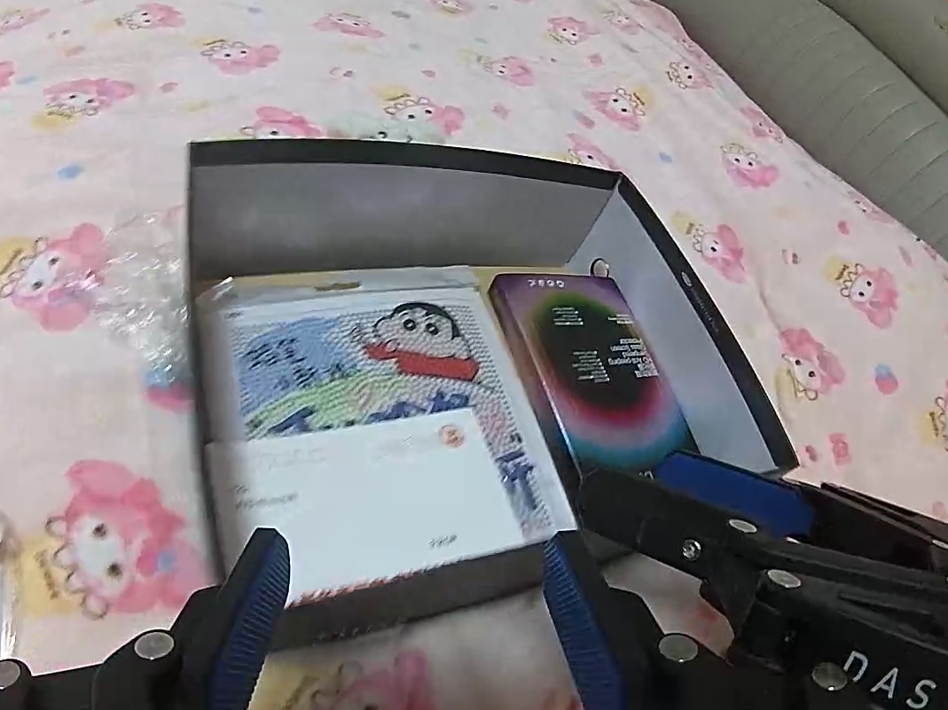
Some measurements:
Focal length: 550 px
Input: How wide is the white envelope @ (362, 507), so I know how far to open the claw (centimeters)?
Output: Maybe 7.6 centimeters.
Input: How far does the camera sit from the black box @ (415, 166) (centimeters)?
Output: The camera is 30.4 centimeters from the black box @ (415, 166).
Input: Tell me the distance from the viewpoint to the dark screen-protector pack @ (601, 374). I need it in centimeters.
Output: Close to 32.7 centimeters.
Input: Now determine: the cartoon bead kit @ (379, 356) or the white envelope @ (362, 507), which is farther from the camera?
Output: Looks like the cartoon bead kit.
